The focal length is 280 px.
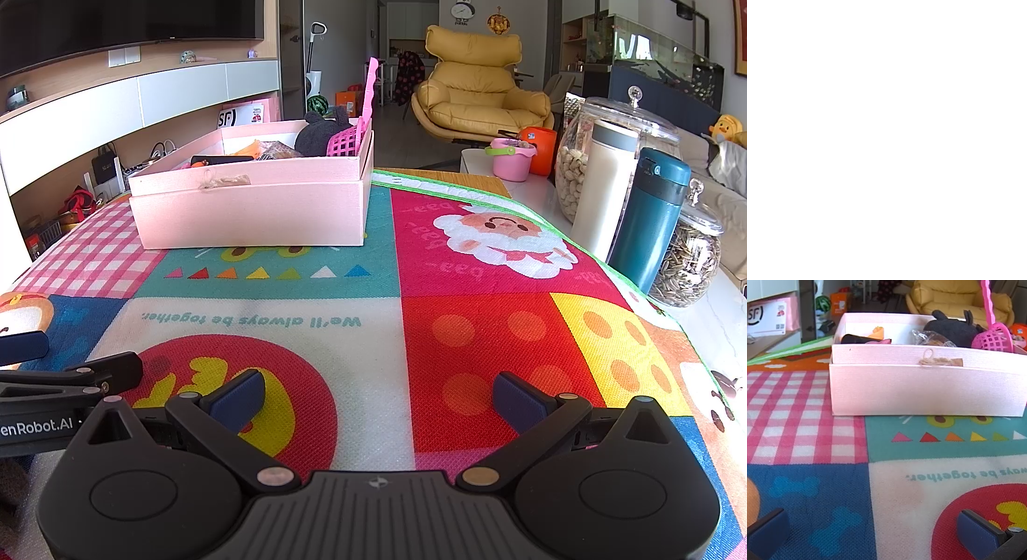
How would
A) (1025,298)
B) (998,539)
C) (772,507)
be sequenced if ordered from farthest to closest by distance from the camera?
(1025,298)
(772,507)
(998,539)

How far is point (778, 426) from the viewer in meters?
0.235

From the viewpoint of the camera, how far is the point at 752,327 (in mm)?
1749

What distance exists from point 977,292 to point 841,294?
248.2 cm

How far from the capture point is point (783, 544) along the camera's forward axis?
13.1 cm

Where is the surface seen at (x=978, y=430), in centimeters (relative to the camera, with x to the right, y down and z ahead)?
(8.4, 0.9, 24.6)

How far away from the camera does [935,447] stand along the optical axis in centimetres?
21.9

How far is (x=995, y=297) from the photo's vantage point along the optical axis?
5.809 feet

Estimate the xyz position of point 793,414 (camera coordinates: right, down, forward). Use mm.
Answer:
(-89, -6, 254)

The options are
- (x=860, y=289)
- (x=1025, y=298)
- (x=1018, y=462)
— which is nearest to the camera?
(x=1018, y=462)

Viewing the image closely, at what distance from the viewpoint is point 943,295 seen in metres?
1.986

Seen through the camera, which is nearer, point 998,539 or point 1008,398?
point 998,539

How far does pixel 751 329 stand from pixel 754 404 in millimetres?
1816

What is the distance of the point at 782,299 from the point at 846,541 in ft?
6.392

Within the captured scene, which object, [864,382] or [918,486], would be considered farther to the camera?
[864,382]

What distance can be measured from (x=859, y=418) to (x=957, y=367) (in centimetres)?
10.1

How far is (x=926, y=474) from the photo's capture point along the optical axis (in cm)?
19.1

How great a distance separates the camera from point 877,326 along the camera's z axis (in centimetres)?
39.9

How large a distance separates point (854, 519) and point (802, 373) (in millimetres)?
247

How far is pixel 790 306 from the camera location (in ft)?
5.820

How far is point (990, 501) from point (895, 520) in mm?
66

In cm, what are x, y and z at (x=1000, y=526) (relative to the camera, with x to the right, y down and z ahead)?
(7.0, 6.4, 15.0)

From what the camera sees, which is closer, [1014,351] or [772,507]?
[772,507]
